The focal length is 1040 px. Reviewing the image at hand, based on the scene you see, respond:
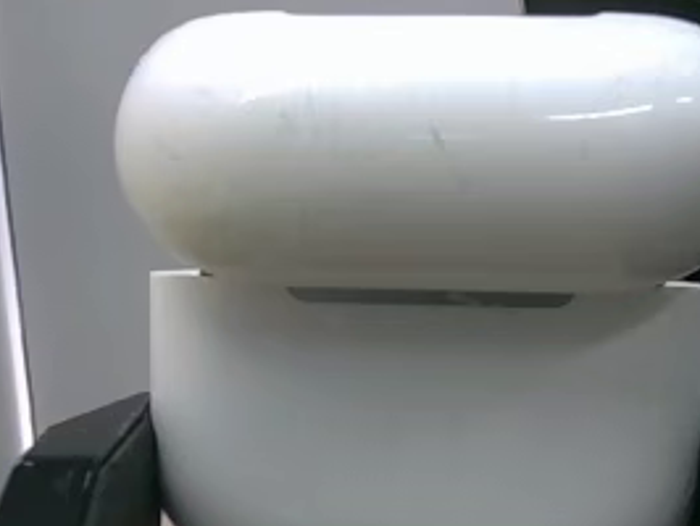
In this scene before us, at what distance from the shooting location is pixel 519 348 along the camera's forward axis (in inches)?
3.47

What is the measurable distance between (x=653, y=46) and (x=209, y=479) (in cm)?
5.1

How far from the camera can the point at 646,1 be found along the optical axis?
0.195 m

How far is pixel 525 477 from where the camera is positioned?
88 mm

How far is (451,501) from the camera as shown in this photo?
0.089m

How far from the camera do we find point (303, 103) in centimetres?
7.8

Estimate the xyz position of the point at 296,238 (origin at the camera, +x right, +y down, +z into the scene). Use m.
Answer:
(-0.004, -0.002, 0.080)

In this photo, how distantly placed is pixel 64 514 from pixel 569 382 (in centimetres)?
4.3

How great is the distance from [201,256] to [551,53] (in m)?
0.031

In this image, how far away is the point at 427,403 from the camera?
8.9cm

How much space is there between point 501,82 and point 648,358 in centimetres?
2.7

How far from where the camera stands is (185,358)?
0.298 ft

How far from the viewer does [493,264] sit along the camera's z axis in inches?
3.19

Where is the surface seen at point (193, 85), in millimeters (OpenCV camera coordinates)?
(-12, -13, 78)

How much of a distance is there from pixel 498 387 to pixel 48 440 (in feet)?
0.128

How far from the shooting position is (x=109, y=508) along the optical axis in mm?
79

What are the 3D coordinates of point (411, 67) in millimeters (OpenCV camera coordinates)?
(4, -14, 79)
